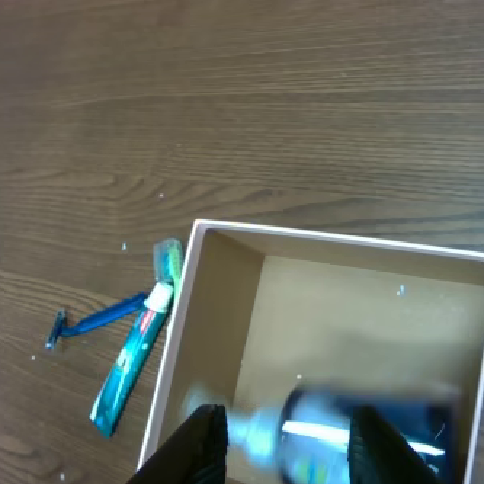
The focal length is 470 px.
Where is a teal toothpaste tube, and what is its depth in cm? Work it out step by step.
Position in the image: (135, 349)
Edge pixels: (98, 428), (166, 284)
Apparent size = sqrt((166 - 98)**2 + (428 - 284)**2) = 159 px
Real size ~ 14.7 cm
Depth = focal length * real size / apparent size = 470 * 14.7 / 159 = 43.5 cm
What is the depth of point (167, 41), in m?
0.50
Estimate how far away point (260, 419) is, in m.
0.37
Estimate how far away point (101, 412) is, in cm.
42.8
